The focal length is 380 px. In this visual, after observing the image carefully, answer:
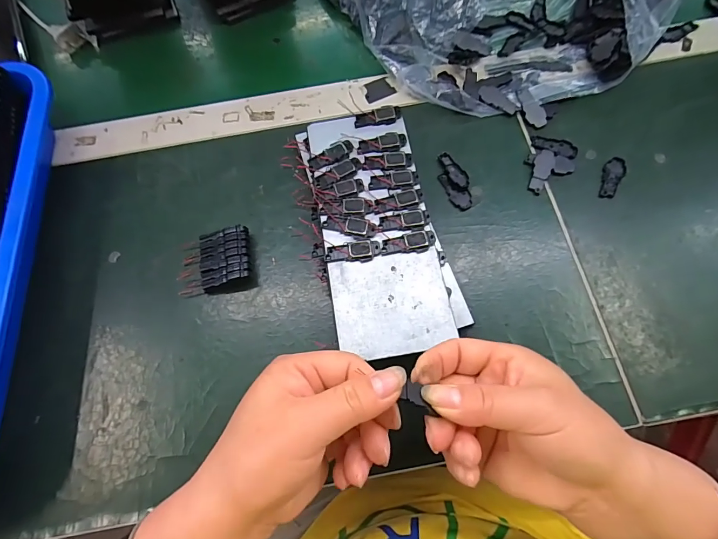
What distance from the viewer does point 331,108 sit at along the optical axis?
1.171 ft

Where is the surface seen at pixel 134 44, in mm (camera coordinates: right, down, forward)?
(-249, -249, 426)

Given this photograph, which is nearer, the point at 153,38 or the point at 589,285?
the point at 589,285

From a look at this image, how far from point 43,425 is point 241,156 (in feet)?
0.830

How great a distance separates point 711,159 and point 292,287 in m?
0.368

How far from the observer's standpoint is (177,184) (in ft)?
1.099

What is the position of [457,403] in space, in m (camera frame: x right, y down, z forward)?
(0.050, 0.068, 0.197)

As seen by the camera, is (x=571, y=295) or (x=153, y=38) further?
(x=153, y=38)

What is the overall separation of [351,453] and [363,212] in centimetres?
16.3

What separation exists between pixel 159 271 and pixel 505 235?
279 mm

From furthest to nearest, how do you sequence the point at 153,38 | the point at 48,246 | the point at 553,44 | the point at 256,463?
the point at 153,38
the point at 553,44
the point at 48,246
the point at 256,463

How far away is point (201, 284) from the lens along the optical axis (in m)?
0.296

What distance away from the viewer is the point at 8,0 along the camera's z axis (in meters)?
0.423

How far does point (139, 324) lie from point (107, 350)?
29mm

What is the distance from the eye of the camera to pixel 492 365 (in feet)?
0.737

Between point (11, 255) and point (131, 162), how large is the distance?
12.4 centimetres

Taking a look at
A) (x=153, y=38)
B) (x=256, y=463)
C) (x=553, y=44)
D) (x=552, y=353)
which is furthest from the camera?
(x=153, y=38)

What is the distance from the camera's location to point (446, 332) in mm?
255

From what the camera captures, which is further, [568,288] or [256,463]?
[568,288]

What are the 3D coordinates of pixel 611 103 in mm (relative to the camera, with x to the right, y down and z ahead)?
(233, -152, 354)

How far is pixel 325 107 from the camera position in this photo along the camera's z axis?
0.358m

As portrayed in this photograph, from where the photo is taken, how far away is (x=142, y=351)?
28.5cm

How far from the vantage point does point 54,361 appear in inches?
11.33
